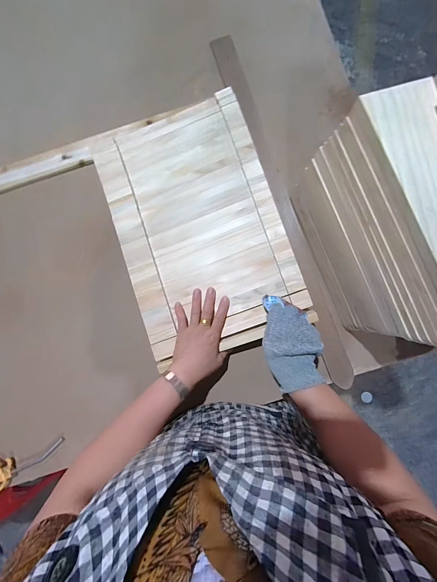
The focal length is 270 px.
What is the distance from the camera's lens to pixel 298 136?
1.916 ft

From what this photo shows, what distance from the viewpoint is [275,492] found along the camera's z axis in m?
0.20

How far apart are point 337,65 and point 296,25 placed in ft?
0.41

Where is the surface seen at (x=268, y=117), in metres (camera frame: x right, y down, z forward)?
(0.109, -0.378, 0.587)

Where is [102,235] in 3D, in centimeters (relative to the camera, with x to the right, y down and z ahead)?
(-23.7, -11.3, 55.3)

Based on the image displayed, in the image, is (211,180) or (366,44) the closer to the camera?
(211,180)

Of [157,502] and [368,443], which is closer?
[157,502]

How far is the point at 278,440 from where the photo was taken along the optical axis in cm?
27.8

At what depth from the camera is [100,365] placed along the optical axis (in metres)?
0.54

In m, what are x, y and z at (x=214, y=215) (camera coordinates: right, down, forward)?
(-0.008, -0.147, 0.522)

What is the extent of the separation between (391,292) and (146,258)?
406mm

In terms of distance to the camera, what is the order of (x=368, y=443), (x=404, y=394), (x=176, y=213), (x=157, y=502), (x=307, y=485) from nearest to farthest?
(x=157, y=502) → (x=307, y=485) → (x=368, y=443) → (x=176, y=213) → (x=404, y=394)

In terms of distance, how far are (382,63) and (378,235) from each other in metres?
1.63

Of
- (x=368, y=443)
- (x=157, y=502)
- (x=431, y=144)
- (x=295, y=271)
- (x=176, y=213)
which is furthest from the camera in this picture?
(x=176, y=213)

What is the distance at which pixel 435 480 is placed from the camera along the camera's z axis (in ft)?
4.18

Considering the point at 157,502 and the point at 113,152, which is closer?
the point at 157,502

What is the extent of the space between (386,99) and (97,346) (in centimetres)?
59.6

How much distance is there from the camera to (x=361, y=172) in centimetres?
33.2

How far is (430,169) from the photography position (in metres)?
0.28

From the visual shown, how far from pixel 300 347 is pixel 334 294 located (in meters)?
0.18

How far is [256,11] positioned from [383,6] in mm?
1331

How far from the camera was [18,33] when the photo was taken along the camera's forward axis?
0.74 meters

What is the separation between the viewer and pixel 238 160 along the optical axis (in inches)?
20.06
